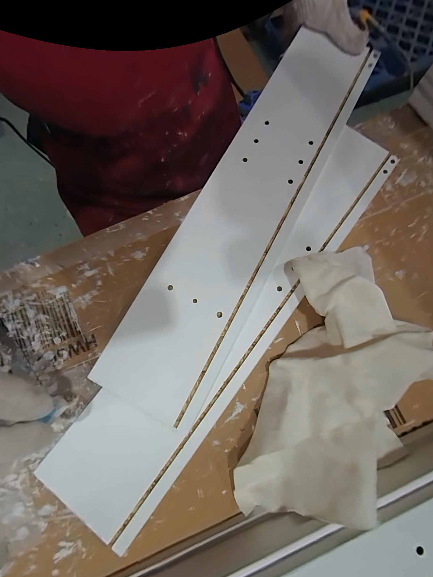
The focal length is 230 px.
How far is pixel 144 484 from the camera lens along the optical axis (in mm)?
233

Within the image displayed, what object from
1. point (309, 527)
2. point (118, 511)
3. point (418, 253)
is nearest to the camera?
point (309, 527)

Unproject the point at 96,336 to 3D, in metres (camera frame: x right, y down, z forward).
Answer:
(-0.143, 0.058, 0.270)

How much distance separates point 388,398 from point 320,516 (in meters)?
0.122

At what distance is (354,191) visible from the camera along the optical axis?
0.296 m

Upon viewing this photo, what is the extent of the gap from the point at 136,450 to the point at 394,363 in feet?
0.863

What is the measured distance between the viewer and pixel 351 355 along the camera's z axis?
0.207 meters

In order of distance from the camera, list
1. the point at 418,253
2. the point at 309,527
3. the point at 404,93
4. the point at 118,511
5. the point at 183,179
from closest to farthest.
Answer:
the point at 309,527
the point at 118,511
the point at 418,253
the point at 183,179
the point at 404,93

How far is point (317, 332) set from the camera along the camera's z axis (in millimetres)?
260

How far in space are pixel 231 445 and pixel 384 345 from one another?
0.188 meters

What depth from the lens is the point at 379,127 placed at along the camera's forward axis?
13.11 inches

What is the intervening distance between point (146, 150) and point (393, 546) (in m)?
0.505

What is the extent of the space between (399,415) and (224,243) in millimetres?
282

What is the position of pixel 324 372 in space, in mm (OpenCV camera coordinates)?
(106, 83, 224)

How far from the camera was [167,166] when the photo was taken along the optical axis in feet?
1.084

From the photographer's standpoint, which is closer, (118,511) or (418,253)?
(118,511)

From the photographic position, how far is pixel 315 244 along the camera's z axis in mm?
284

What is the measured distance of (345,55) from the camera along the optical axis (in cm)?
31.2

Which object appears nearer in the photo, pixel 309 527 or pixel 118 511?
pixel 309 527

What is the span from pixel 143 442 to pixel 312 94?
0.481 metres

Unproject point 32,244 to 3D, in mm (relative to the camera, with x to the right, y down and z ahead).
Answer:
(-900, -216, 1109)

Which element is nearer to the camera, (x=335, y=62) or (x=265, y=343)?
(x=265, y=343)

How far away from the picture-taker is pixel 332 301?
236 millimetres
